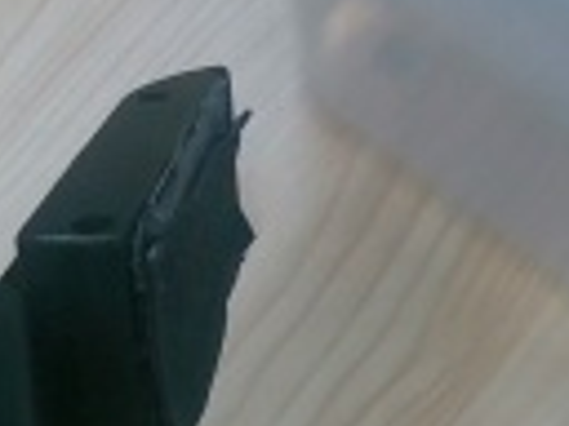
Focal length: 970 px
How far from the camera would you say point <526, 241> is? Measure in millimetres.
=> 257
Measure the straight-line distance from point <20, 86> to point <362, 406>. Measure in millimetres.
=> 132
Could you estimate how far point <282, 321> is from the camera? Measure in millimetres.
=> 256
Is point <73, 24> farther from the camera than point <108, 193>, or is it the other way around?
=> point <73, 24>
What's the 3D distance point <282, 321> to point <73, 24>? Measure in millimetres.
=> 108
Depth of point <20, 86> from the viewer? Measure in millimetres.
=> 283
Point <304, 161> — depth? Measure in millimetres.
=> 269
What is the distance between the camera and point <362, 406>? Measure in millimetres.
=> 247
